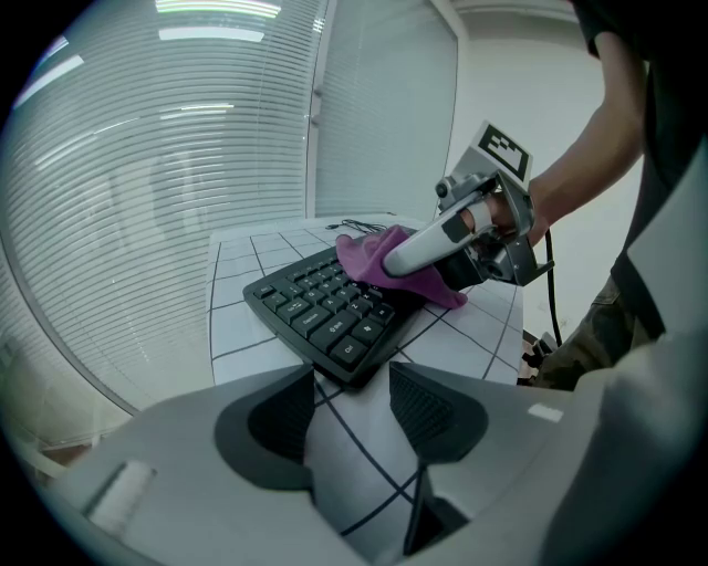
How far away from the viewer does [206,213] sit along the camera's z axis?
1.190ft

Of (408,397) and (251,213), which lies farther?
(251,213)

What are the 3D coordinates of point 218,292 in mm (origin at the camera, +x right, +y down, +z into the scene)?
(-171, 13, 175)

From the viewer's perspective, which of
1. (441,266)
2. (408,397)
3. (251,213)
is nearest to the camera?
(408,397)

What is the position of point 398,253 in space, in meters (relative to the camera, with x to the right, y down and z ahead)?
(0.036, -0.023, 0.135)

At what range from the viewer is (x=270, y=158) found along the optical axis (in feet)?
1.332

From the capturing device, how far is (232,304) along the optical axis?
0.159 metres

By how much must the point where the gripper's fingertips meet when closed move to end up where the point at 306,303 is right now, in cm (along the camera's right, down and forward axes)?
(-4.9, -3.5, 2.9)

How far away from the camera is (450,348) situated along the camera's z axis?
134mm

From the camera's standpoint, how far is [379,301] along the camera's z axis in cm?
15.6

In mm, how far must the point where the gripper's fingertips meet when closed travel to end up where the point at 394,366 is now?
24

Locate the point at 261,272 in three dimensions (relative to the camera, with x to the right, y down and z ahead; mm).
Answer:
(-135, -13, 223)

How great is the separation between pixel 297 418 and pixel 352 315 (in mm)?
83

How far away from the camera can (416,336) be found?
5.74 inches

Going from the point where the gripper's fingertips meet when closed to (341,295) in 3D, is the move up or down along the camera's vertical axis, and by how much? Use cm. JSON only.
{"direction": "up", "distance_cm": 4.0}

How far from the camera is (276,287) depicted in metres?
0.154

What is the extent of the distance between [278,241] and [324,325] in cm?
28.0

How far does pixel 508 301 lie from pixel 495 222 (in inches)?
7.05

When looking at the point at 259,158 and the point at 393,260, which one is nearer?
the point at 393,260

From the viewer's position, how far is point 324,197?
589 millimetres

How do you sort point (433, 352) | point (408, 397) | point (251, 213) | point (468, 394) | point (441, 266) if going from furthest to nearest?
1. point (251, 213)
2. point (441, 266)
3. point (433, 352)
4. point (408, 397)
5. point (468, 394)

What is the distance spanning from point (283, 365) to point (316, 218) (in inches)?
22.60

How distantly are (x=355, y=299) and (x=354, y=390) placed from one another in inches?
3.23

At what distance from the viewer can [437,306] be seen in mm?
187

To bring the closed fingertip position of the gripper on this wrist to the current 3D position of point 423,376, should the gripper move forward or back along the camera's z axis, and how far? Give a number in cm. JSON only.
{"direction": "back", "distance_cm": 3.8}

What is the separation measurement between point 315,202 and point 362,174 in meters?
0.254

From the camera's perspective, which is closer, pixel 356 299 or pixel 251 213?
pixel 356 299
